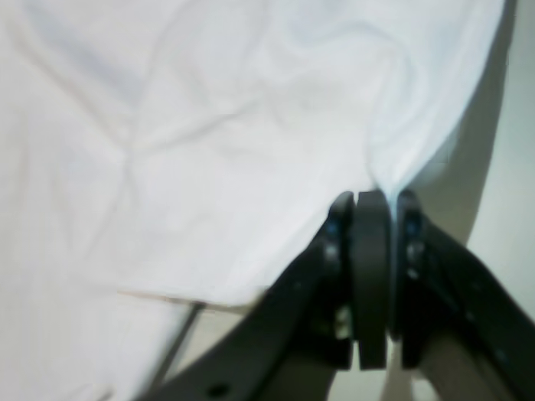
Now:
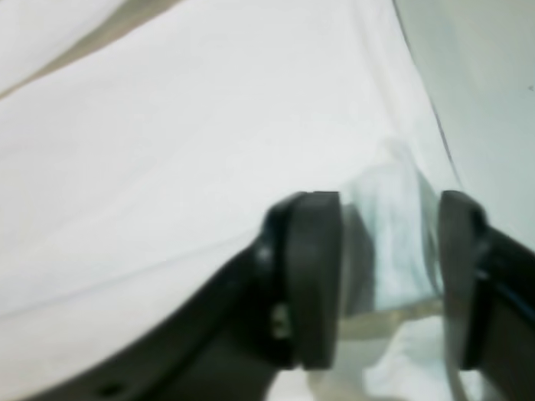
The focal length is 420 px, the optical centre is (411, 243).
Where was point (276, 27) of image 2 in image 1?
out of view
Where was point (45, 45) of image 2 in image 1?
out of view
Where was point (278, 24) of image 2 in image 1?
out of view
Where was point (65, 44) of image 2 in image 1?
out of view
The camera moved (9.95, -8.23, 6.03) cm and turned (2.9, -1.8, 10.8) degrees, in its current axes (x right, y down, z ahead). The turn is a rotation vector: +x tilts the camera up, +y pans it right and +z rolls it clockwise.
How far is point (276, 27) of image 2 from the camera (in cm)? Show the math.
In image 1: out of view, so can't triangulate
Depth ≈ 17.1 cm
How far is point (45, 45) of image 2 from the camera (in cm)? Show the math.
In image 1: out of view, so can't triangulate
Depth ≈ 18.8 cm
